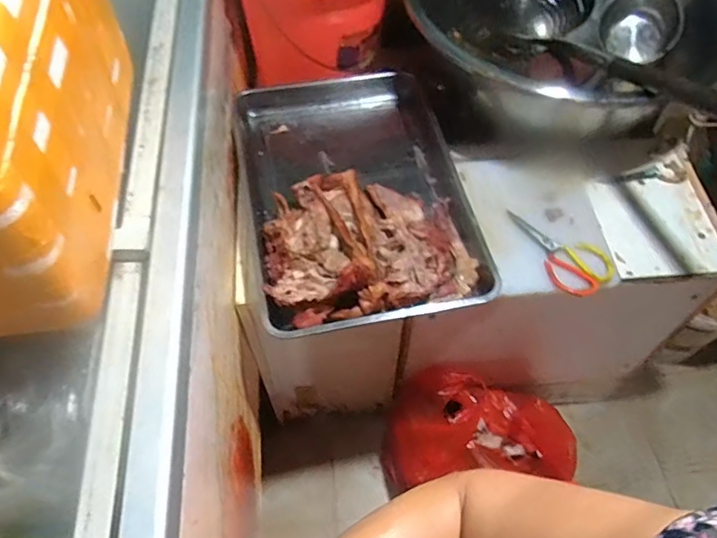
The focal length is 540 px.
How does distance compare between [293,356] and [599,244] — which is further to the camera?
[293,356]

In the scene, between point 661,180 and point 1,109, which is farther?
point 661,180

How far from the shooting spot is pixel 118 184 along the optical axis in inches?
26.77

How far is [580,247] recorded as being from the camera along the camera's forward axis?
1.01 meters

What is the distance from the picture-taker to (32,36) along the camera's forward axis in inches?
19.82

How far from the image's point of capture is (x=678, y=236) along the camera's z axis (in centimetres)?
108.0

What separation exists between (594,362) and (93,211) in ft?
4.70

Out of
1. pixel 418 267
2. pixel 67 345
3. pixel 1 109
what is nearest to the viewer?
pixel 1 109

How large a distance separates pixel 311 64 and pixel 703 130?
1408 millimetres

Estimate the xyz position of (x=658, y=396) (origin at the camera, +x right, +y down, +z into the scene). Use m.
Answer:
(0.938, 0.403, 1.591)

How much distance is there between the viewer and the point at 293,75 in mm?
1278

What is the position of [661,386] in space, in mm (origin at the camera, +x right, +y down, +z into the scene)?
(953, 375, 1609)

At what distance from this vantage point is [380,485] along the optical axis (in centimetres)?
142.4

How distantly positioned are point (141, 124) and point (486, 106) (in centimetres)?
72.8

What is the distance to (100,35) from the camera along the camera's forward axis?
673 millimetres

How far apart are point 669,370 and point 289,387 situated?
121.7 cm

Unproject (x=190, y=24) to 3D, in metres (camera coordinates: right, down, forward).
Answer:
(-0.261, -0.375, 0.927)

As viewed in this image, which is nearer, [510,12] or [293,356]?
[293,356]

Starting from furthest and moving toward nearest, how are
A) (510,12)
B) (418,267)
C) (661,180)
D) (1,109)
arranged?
(510,12)
(661,180)
(418,267)
(1,109)

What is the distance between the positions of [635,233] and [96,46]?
94.6cm

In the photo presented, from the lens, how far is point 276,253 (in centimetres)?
94.8

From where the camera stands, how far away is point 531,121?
1110 millimetres

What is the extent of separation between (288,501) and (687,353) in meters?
1.27
